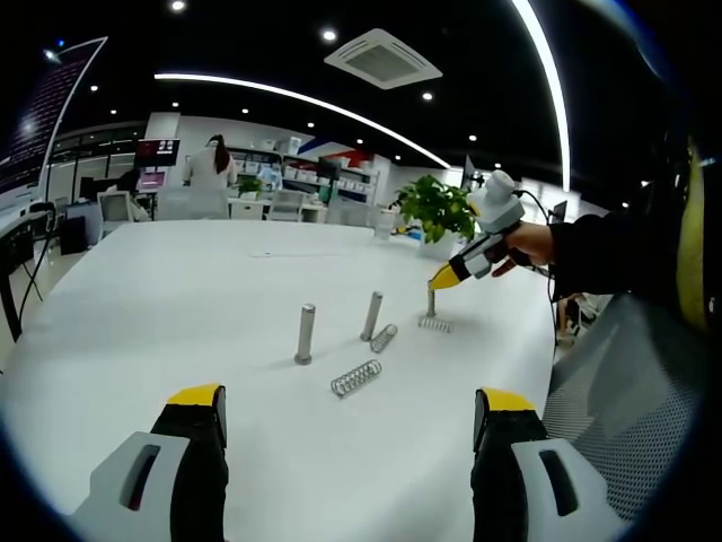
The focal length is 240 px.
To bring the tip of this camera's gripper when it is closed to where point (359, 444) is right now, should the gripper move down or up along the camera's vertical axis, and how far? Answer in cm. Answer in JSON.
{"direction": "down", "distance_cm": 5.6}

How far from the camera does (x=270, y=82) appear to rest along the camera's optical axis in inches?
102.26

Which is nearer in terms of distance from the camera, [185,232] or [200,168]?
[185,232]

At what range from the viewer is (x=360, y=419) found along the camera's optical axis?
6.41 inches

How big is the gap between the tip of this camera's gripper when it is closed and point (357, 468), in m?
0.063

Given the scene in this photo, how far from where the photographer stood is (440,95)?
2.755 metres

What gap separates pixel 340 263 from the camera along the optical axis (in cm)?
57.4

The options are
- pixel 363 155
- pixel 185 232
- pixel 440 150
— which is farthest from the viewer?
pixel 363 155

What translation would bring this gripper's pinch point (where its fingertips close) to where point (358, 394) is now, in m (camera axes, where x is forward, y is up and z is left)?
(0.074, -0.039, 0.000)

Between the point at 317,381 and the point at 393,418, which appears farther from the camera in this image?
the point at 317,381

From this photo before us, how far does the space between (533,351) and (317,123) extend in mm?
6482

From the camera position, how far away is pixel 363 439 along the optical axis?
0.144 m

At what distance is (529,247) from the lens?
10.44 inches

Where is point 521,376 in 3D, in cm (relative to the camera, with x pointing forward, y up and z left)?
(23.6, -12.4, -21.8)

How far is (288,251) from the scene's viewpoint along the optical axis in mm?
607

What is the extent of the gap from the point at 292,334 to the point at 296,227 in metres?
0.856

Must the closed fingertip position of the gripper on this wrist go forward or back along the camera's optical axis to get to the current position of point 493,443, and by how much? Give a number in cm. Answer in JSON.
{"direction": "back", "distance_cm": 5.6}

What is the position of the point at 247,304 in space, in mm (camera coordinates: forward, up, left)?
(300, -32, 144)

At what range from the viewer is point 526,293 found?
70.9 centimetres

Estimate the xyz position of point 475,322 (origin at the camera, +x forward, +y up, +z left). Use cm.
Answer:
(38.1, -7.4, -21.5)

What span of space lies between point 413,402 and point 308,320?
11.9cm

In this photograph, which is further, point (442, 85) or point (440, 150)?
point (440, 150)

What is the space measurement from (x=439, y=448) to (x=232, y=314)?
0.263 m

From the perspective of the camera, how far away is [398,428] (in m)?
0.158

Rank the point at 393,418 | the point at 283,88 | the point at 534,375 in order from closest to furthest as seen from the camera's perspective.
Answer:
the point at 393,418 → the point at 534,375 → the point at 283,88

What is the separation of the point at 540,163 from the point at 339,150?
529.4 centimetres

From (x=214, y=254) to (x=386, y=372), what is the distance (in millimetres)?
448
